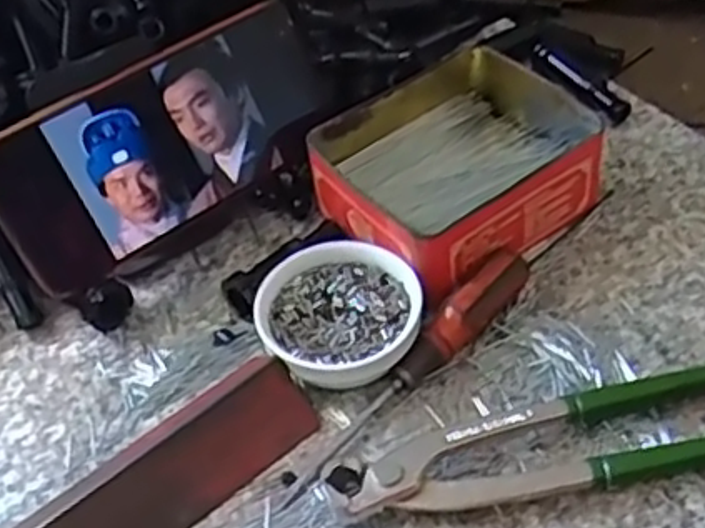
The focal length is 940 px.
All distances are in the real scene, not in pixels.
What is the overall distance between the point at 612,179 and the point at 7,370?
12.42 inches

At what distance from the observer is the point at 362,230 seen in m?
0.456

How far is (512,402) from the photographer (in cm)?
40.5

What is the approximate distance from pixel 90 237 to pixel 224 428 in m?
0.119

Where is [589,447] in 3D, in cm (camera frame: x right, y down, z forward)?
(9.8, 7.6, 38.6)

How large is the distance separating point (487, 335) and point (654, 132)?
176mm

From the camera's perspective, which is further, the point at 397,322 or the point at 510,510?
the point at 397,322

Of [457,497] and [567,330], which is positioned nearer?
[457,497]

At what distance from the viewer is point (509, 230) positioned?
0.444m

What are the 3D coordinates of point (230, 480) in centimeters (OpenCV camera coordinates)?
(-4.9, 8.9, 38.8)

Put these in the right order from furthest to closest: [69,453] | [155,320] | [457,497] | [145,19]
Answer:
1. [145,19]
2. [155,320]
3. [69,453]
4. [457,497]

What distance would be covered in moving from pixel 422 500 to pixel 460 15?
1.150 feet

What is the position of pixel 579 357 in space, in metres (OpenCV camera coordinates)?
(0.101, 0.041, 0.413)

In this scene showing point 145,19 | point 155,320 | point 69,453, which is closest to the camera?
point 69,453

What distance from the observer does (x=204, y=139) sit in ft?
1.520

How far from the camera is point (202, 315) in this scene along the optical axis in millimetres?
459

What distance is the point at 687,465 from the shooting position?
0.373 meters

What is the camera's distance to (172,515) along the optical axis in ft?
1.245

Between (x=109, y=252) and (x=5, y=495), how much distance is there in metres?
0.117

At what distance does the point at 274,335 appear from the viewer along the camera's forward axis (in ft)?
1.369

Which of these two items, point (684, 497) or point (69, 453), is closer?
point (684, 497)

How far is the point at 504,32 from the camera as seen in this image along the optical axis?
58.3 cm

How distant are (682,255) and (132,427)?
27.1 cm
